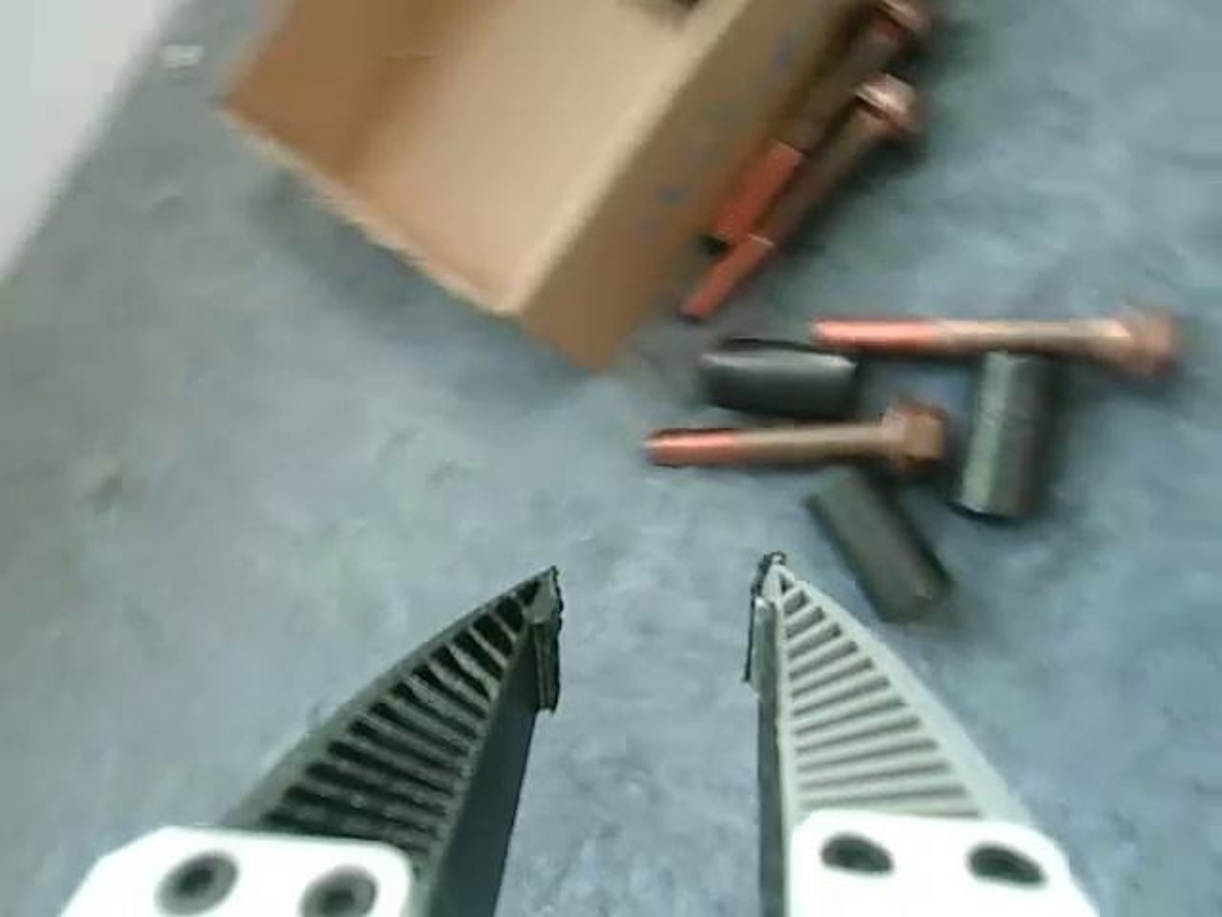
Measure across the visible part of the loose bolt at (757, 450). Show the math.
True size ≈ 7.3 cm
Opposite edges: (653, 462), (945, 430)
Size in the image = sqrt((945 - 653)^2 + (462 - 430)^2) = 294 px
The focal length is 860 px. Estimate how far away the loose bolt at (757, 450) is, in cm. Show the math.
Distance = focal length * true size / size in the image = 860 * 7.3 / 294 = 21.4 cm
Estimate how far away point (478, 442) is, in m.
0.26
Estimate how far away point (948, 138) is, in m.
0.21
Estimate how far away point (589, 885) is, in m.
0.22
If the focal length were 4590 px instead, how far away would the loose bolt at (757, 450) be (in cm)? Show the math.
Distance = focal length * true size / size in the image = 4590 * 7.3 / 294 = 114.0 cm
